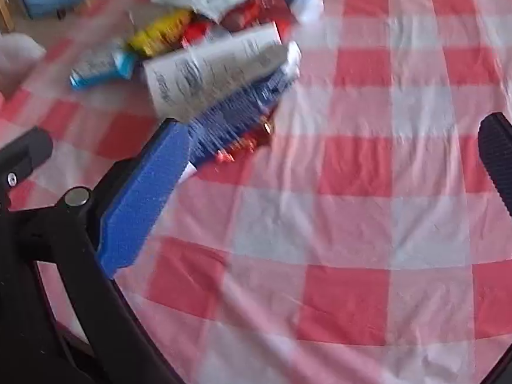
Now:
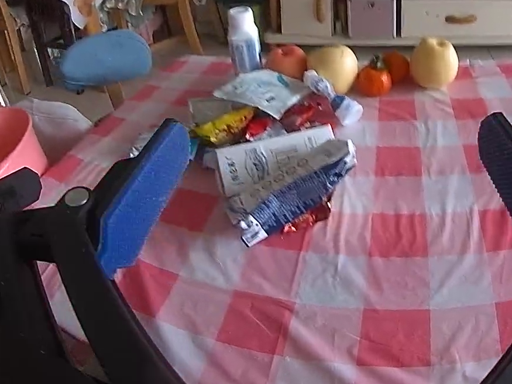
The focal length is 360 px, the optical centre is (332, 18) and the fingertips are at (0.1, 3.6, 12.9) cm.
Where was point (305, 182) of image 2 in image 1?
[232, 102]
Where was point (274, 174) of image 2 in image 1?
[207, 90]
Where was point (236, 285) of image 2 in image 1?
[166, 229]
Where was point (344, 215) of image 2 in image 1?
[292, 138]
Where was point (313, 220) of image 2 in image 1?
[254, 145]
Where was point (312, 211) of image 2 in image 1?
[249, 135]
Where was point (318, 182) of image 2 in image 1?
[247, 101]
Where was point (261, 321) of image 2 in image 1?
[191, 275]
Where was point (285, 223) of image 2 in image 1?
[217, 152]
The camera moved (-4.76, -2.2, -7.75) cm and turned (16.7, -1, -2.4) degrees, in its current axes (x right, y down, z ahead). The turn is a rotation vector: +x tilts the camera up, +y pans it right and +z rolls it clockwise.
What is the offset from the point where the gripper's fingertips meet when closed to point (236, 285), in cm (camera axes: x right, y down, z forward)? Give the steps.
Same point in image 1: (166, 229)
Lens distortion: too large to triangulate
Estimated depth ≈ 24.4 cm
Right of the camera ≈ -8.4 cm
Down from the camera ≈ 23.5 cm
From the fingertips = (right, down, depth) - fingertips = (-8.4, 23.5, 24.4) - (0.1, 3.6, 12.9) = (-8.5, 19.9, 11.5) cm
Is that point where the fingertips would close? no
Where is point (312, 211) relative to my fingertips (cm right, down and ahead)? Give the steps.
Same point in image 1: (249, 135)
Lens distortion: large, but it has little effect on this depth
With the camera's turn undone = (249, 135) rotated by (-16.7, 1, 2.4) degrees = (235, 262)
Parallax in x = 235 - 312 = -77 px
Pixels from centre = 235 - 332 = -97 px
Depth = (focal length × move right - pixels from centre × move ahead) / parallax = (360 × (-4.76) - (-97) × (-7.75)) / (-77) = (-1713.6 - 751.75) / (-77) = -2465.35 / (-77) = 32.0 cm
Right of the camera ≈ -2.0 cm
Down from the camera ≈ 19.2 cm
From the fingertips = (right, down, depth) - fingertips = (-2.0, 19.2, 32.0) - (0.1, 3.6, 12.9) = (-2.1, 15.6, 19.1) cm
Is that point where the fingertips would close? no
